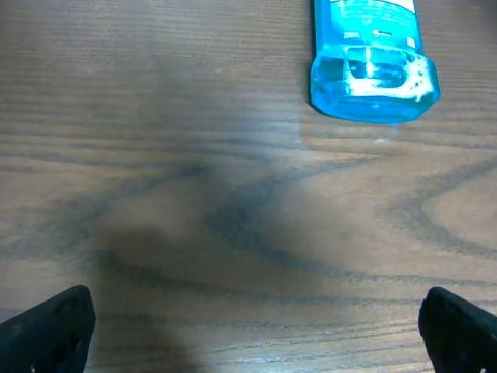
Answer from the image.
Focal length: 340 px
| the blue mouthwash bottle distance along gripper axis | 130 millimetres |
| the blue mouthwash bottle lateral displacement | 68 millimetres to the right |
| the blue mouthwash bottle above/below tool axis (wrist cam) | 52 millimetres up |
